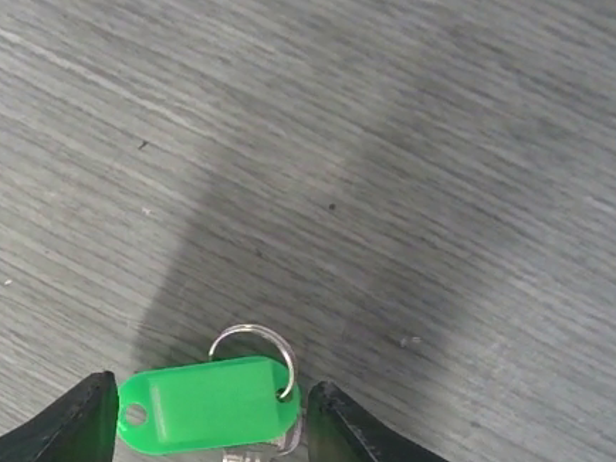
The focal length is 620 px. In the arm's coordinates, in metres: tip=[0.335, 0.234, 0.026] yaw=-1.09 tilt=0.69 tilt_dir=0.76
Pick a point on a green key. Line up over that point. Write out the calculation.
Green key: at (196, 407)
Going straight down, the gripper lands at: (211, 389)
Gap right in the image: about -0.004 m
Gap up in the image: about -0.005 m
Image right, in the arm's axes = (cos(yaw), sin(yaw)) = (cos(-1.09), sin(-1.09)) = (0.462, -0.887)
Image up, in the arm's axes = (-sin(yaw), cos(yaw)) = (0.887, 0.462)
Move = gap right * image right + gap up * image up = -0.004 * (0.462, -0.887) + (-0.005) * (0.887, 0.462) = (-0.006, 0.001) m
Target = tip + move = (0.335, 0.234) + (-0.006, 0.001) = (0.329, 0.235) m
Distance to move = sqrt((-0.006)^2 + 0.001^2) = 0.006 m
Lined up to begin with (within 0.02 m)? 0.006 < 0.02, so yes
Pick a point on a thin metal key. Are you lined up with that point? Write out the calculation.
Thin metal key: at (247, 459)
Going straight down, the gripper lands at: (211, 389)
Gap right in the image: about 0.007 m
Gap up in the image: about -0.024 m
Image right, in the arm's axes = (cos(yaw), sin(yaw)) = (cos(-1.09), sin(-1.09)) = (0.462, -0.887)
Image up, in the arm's axes = (-sin(yaw), cos(yaw)) = (0.887, 0.462)
Move = gap right * image right + gap up * image up = 0.007 * (0.462, -0.887) + (-0.024) * (0.887, 0.462) = (-0.018, -0.017) m
Target = tip + move = (0.335, 0.234) + (-0.018, -0.017) = (0.317, 0.217) m
Distance to move = sqrt((-0.018)^2 + (-0.017)^2) = 0.025 m
Lined up (within 0.02 m)? 0.025 >= 0.02, so no
